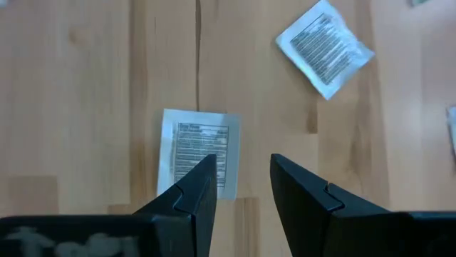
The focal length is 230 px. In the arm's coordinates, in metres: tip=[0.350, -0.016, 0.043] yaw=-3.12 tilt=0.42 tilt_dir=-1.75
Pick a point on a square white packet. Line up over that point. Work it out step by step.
Square white packet: pixel (200, 150)
Spot straight below the gripper: (235, 157)
Gap right in the image ≈ -0.024 m
Gap up in the image ≈ 0.005 m
Image right, in the arm's axes = (cos(yaw), sin(yaw)) = (cos(-3.12), sin(-3.12)) = (-1.000, -0.022)
Image up, in the arm's axes = (-sin(yaw), cos(yaw)) = (0.022, -1.000)
Move = gap right × image right + gap up × image up = -0.024 × (-1.000, -0.022) + 0.005 × (0.022, -1.000) = (0.024, -0.004) m
Goal = tip + move = (0.350, -0.016) + (0.024, -0.004) = (0.374, -0.020) m
Distance to move = √(0.024² + (-0.004)²) = 0.024 m
Lined up before the move (within 0.02 m)? 0.024 ≥ 0.02, so no
